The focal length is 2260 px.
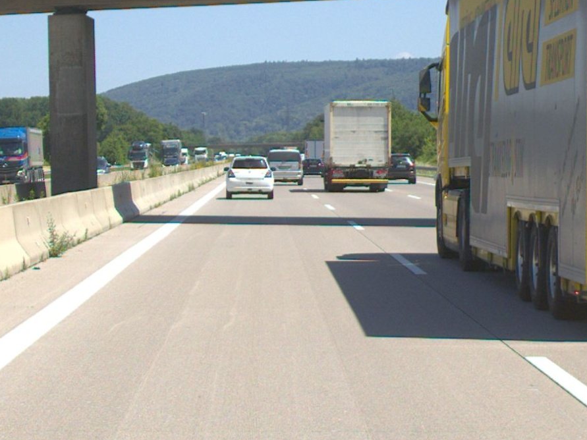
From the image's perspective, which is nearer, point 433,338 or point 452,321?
point 433,338

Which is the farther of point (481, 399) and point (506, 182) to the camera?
point (506, 182)

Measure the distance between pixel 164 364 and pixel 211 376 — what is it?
74 cm

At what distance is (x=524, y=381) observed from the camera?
15.0 meters

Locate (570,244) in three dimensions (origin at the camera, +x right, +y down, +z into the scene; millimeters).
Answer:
(2554, 226, 20875)

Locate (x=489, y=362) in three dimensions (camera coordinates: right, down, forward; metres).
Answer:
(1.42, 1.03, 16.40)

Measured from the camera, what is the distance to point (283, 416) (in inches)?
510

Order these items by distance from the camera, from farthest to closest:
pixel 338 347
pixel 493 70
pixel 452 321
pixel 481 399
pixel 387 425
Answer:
pixel 493 70, pixel 452 321, pixel 338 347, pixel 481 399, pixel 387 425

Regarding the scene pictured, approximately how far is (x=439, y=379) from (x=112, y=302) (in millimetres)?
8066

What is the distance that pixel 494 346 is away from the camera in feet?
58.3

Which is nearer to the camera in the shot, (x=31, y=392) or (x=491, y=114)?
(x=31, y=392)

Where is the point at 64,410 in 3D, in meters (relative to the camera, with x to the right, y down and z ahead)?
(-1.33, 1.11, 13.18)

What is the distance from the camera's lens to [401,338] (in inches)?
724

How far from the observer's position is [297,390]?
14383mm

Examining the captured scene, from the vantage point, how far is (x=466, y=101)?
3238 cm

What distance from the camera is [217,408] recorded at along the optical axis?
1339 centimetres

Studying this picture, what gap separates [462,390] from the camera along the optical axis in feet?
47.5

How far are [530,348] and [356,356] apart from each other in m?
1.59

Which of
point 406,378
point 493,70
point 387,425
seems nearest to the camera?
point 387,425

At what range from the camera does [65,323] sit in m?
19.7

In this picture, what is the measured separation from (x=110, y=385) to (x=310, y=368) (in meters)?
1.73

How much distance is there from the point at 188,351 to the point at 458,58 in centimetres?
1627

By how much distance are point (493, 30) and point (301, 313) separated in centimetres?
803
